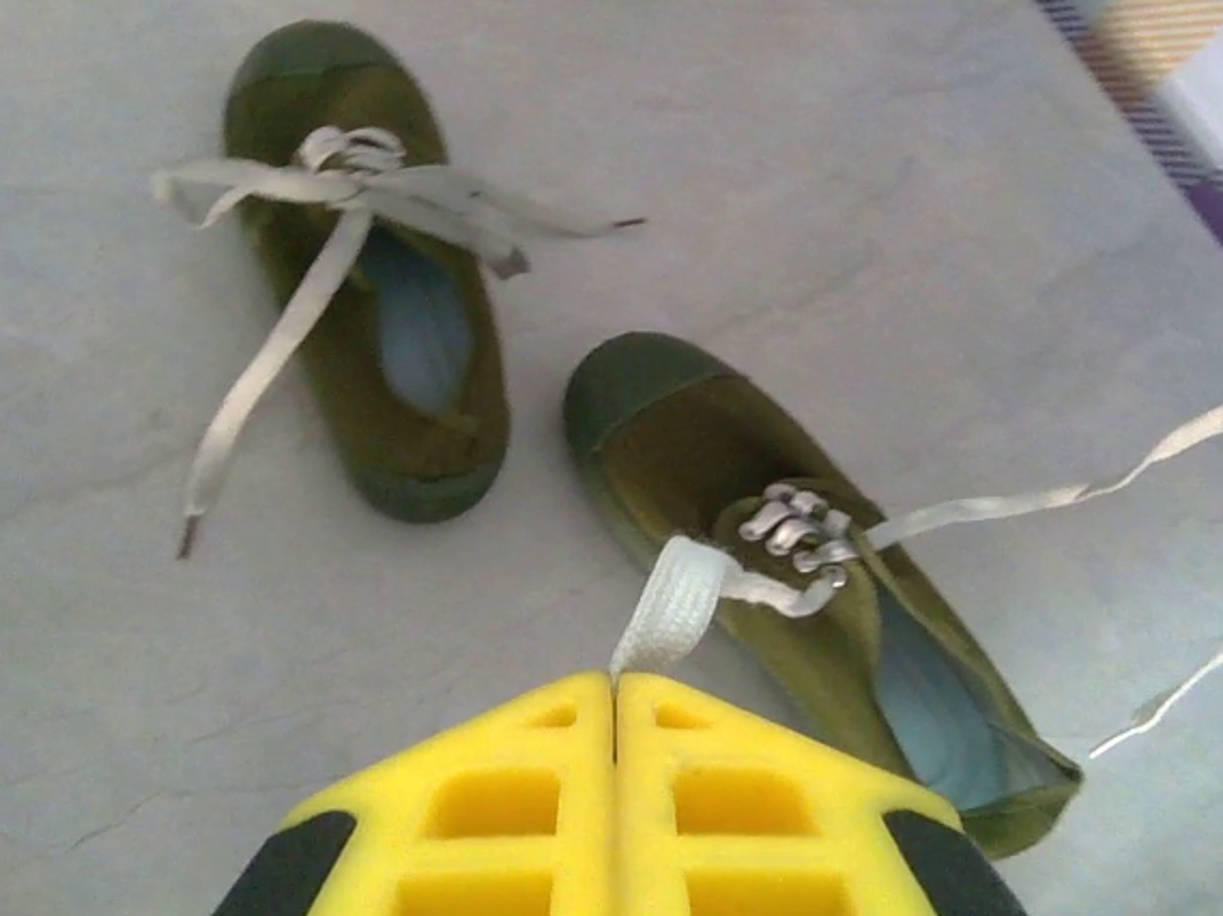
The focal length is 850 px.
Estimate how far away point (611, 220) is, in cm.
46.3
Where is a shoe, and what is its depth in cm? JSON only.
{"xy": [688, 452], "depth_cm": 36.2}
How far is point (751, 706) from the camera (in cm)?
36.0
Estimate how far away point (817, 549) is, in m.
0.328
